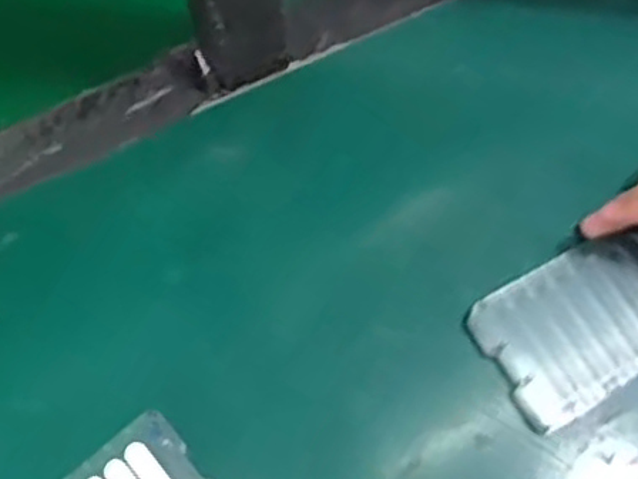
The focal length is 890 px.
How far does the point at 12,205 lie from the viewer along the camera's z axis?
474 millimetres

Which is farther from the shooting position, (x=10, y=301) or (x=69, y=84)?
(x=69, y=84)

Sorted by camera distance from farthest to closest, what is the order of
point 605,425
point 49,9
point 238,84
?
point 49,9
point 238,84
point 605,425

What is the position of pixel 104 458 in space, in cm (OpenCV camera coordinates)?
(-10.1, 10.3, 41.5)

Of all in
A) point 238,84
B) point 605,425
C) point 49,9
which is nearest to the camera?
point 605,425

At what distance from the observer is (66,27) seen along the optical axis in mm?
545

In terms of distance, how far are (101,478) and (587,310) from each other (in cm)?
24.6

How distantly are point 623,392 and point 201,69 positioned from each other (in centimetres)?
28.3

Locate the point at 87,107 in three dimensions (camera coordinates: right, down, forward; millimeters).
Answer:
(-132, -75, 503)

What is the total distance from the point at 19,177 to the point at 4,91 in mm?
101

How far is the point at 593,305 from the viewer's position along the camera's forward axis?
1.444ft

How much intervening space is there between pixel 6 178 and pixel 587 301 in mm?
311

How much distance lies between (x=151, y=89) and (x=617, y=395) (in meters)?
0.30

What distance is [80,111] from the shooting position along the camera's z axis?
50.3 cm

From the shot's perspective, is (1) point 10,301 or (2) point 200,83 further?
(2) point 200,83

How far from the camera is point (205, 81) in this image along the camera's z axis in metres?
0.50

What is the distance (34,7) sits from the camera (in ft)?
1.81

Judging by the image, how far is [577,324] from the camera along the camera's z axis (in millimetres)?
438

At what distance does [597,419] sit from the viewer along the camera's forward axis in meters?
0.43

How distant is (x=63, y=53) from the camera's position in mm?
537

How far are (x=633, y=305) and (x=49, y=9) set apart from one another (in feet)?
1.26

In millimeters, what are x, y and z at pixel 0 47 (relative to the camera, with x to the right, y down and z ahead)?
(-194, -117, 537)
